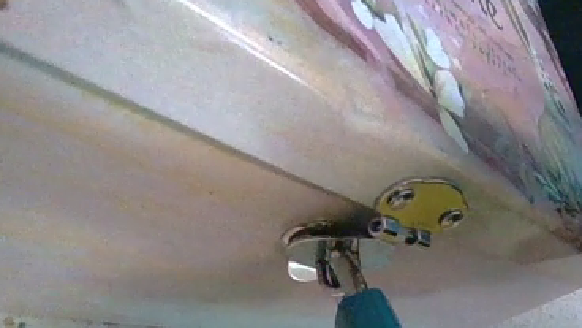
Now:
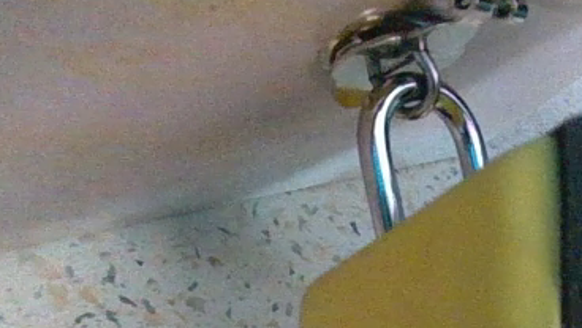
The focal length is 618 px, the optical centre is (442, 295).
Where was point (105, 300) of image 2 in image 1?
out of view
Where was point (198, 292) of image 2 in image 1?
out of view
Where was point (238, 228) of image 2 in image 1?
out of view
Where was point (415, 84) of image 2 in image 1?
moved
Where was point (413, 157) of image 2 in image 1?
out of view
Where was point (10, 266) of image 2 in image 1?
out of view
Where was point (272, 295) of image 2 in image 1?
out of view
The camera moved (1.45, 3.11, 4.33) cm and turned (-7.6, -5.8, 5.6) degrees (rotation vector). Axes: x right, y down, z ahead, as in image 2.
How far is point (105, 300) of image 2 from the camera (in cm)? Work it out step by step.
Match in image 1: out of view, so can't triangulate
Depth by eye ≈ 9.8 cm
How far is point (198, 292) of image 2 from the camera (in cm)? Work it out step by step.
Match in image 1: out of view, so can't triangulate
Depth by eye ≈ 11.0 cm
